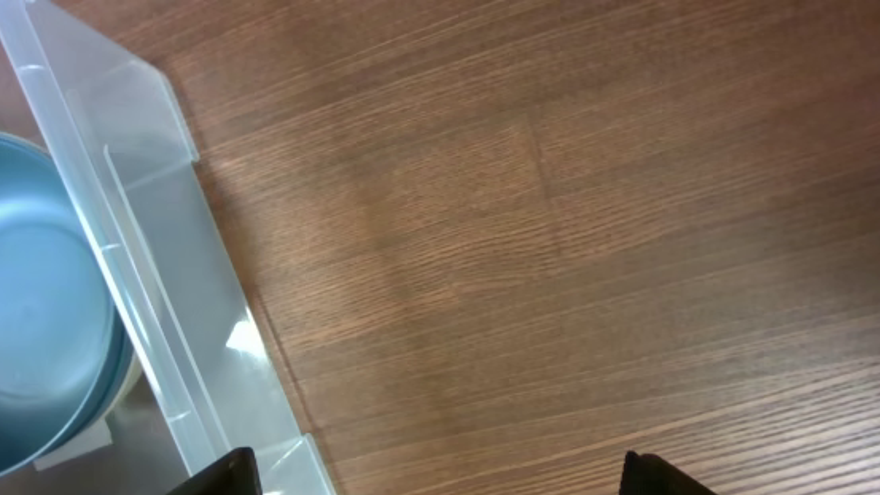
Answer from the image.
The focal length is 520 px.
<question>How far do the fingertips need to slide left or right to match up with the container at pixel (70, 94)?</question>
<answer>left 16.8 centimetres</answer>
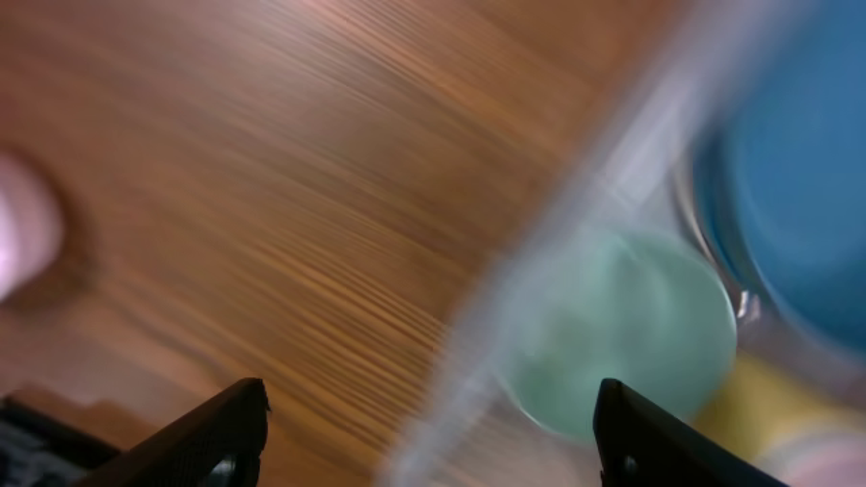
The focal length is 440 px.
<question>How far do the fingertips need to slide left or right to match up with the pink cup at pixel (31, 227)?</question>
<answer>left 27.1 centimetres</answer>
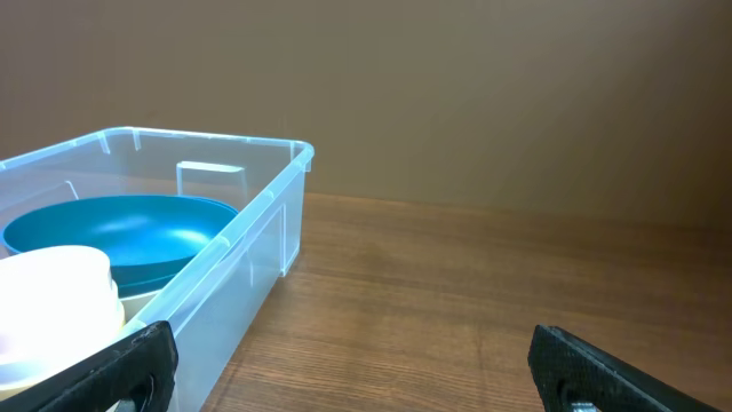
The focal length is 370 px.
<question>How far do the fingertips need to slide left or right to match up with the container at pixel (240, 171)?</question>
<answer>left 15.4 centimetres</answer>
